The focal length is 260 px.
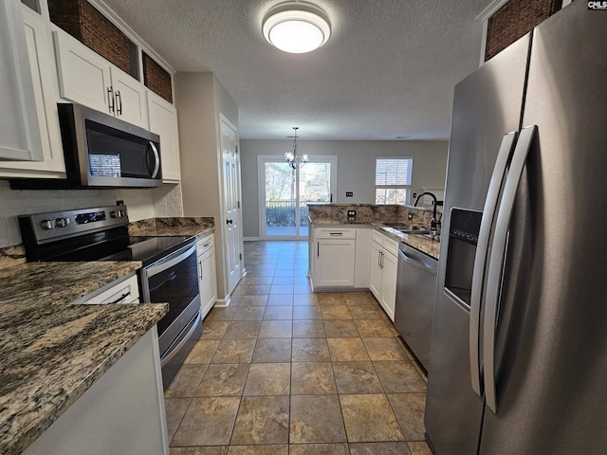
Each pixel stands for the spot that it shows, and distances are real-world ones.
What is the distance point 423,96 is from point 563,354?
337 centimetres

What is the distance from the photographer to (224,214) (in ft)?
9.37

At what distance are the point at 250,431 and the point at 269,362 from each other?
0.58 metres

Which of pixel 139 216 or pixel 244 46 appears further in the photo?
pixel 139 216

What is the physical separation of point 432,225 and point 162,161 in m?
2.51

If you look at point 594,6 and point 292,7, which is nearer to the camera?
point 594,6

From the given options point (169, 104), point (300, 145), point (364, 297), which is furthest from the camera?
point (300, 145)

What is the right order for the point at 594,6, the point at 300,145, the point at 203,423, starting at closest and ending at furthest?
the point at 594,6, the point at 203,423, the point at 300,145

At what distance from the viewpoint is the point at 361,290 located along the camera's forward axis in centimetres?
333

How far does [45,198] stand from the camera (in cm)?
159

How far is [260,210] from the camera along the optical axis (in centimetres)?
641

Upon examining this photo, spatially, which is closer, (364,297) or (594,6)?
(594,6)

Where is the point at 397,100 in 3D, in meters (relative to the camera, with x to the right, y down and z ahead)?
(1.23, -1.66, 3.39)

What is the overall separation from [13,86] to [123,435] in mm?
1140

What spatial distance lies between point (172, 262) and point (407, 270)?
5.76 ft

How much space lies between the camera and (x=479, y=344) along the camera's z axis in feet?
2.86

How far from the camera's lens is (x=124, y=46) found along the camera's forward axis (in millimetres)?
1899

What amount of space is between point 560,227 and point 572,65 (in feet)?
1.30

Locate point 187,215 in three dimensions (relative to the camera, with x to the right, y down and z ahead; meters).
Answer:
(-1.23, -0.13, 2.76)

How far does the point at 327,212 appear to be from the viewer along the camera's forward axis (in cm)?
354

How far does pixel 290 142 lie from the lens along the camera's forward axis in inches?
247

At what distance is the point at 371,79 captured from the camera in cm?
272

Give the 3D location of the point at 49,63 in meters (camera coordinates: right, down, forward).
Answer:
(-1.26, -0.81, 1.29)
